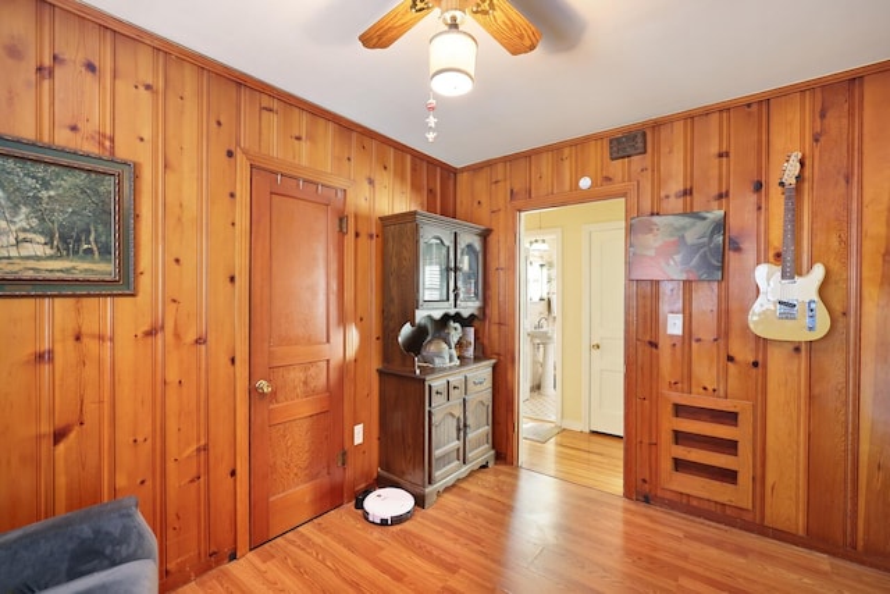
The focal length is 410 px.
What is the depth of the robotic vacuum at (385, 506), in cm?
258.4
